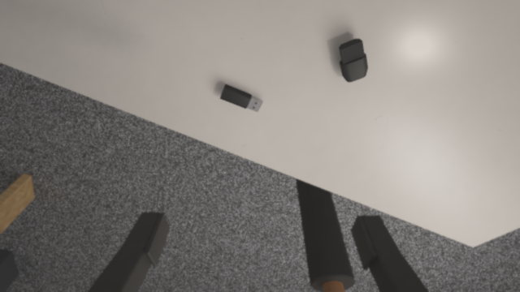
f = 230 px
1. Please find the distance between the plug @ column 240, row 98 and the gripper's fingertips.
13.5 centimeters.
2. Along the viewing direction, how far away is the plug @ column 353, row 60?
18.9 centimeters.
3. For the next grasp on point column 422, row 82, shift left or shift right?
Right.
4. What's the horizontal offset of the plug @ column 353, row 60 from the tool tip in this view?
Right: 7.4 centimeters.
